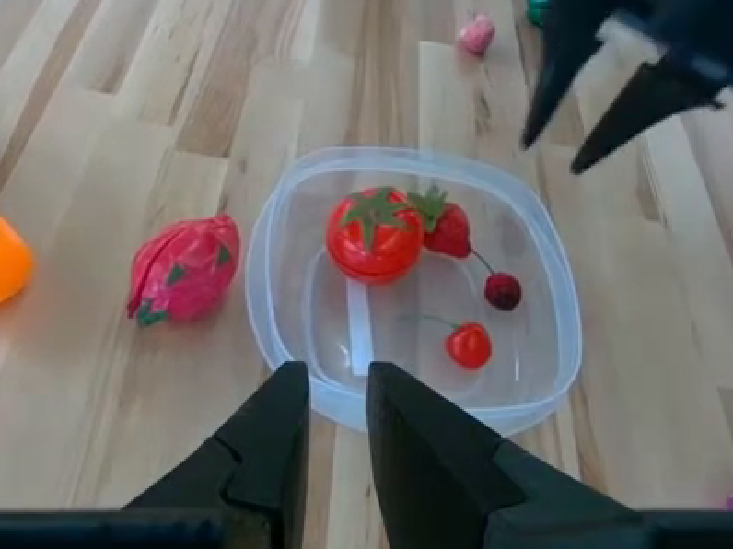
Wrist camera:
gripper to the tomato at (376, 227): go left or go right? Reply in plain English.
To bring the tool in line with the tomato at (376, 227), nudge it right.

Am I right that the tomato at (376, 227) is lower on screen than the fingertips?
No.

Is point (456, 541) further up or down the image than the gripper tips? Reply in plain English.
Point (456, 541) is further down in the image.

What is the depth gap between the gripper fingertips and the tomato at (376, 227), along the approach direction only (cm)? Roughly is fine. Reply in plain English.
In the gripper's forward direction, the gap from the tips to the tomato at (376, 227) measures 23 cm.

